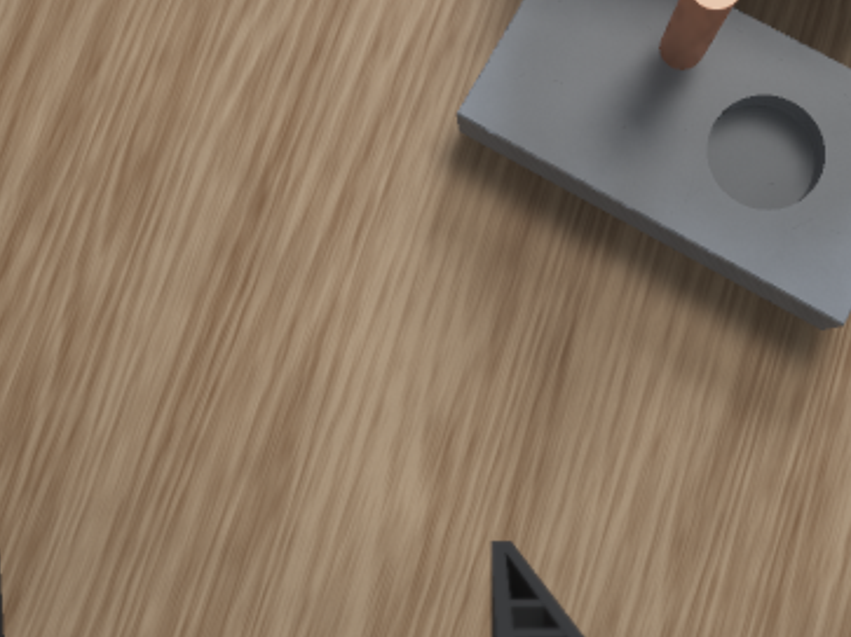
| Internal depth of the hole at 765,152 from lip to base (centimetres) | 0.8 |
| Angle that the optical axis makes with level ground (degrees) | 84 |
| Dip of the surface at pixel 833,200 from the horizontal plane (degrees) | 0 |
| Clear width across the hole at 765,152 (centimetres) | 2.6 |
